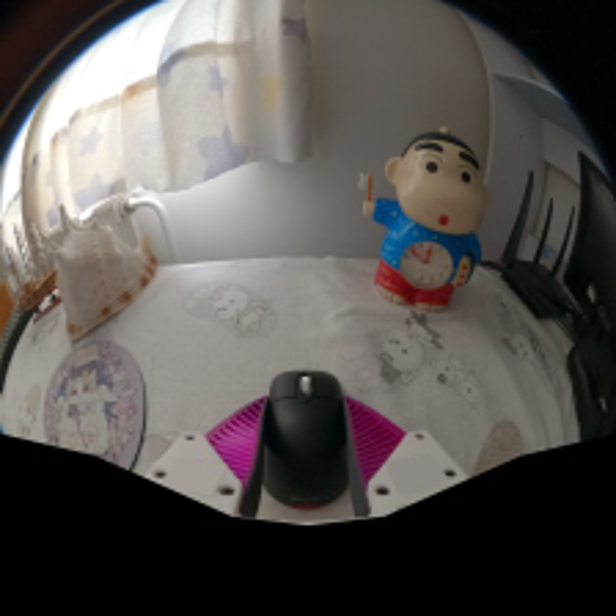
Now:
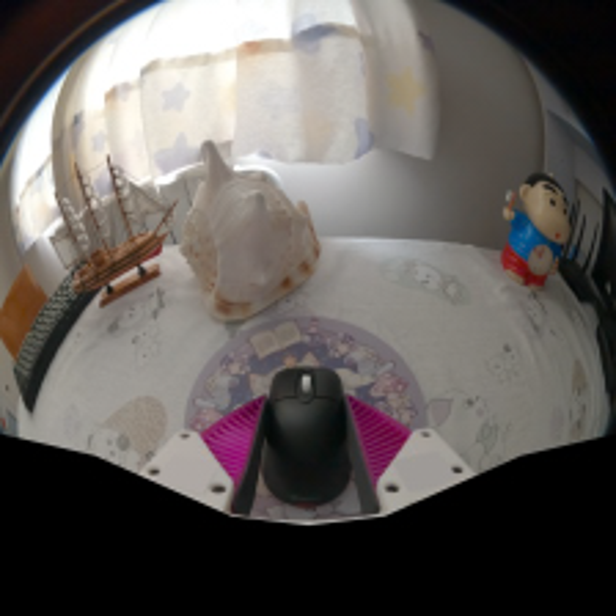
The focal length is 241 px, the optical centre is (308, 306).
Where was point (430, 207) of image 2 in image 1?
[323, 218]
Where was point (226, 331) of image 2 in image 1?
[70, 347]
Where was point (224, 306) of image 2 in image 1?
[70, 328]
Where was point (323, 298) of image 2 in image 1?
[124, 325]
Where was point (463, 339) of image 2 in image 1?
[222, 380]
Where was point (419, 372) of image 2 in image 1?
[152, 405]
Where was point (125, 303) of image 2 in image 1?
[43, 322]
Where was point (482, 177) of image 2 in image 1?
hidden
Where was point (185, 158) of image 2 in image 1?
[99, 194]
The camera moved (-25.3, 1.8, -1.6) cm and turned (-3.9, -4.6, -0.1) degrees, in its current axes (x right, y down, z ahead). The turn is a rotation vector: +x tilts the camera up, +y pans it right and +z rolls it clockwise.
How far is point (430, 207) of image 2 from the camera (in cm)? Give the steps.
Match in image 1: (323, 218)
Lens distortion: too large to triangulate
Depth ~ 56.3 cm
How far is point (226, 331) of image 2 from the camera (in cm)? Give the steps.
Match in image 1: (70, 347)
Lens distortion: too large to triangulate
Depth ~ 26.2 cm
